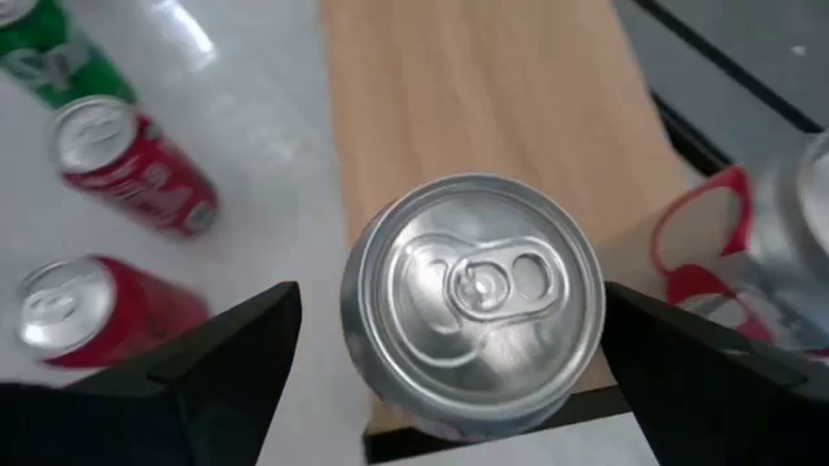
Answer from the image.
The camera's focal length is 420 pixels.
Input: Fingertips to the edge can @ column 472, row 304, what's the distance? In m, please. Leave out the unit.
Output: 0.020
